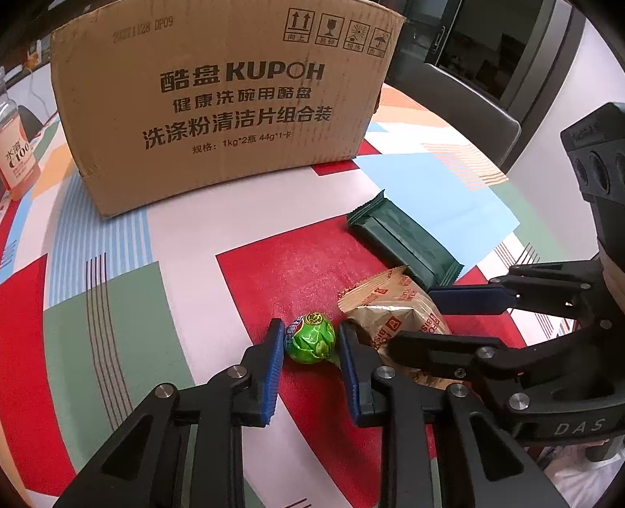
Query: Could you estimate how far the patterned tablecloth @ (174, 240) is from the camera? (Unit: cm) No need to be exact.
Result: 14 cm
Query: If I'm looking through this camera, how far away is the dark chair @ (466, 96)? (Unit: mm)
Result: 462 mm
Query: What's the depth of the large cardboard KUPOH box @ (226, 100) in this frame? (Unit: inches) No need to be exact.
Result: 5 in
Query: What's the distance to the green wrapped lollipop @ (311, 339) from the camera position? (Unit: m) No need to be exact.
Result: 0.11 m
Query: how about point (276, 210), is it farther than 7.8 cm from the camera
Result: yes
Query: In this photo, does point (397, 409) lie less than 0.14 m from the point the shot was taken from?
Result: yes
